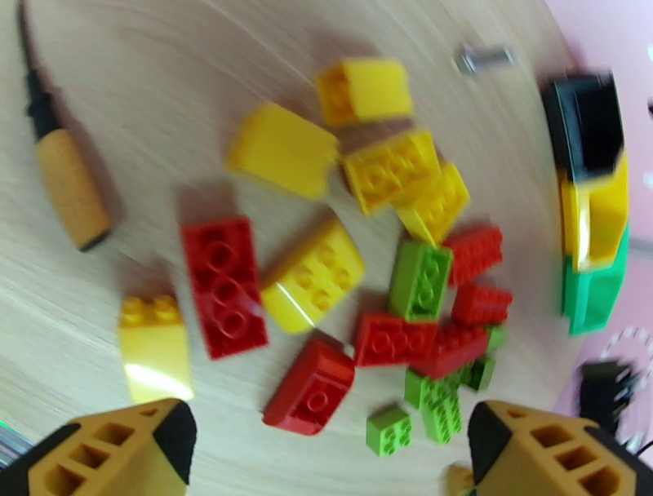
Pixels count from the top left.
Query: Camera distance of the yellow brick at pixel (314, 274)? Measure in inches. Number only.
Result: 6.9
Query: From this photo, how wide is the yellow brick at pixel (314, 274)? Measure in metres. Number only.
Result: 0.037
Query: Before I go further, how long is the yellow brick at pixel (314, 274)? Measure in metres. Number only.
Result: 0.059
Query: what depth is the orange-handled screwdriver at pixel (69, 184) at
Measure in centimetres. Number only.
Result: 10.7
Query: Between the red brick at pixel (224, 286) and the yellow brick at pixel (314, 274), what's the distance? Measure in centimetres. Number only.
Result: 4.6
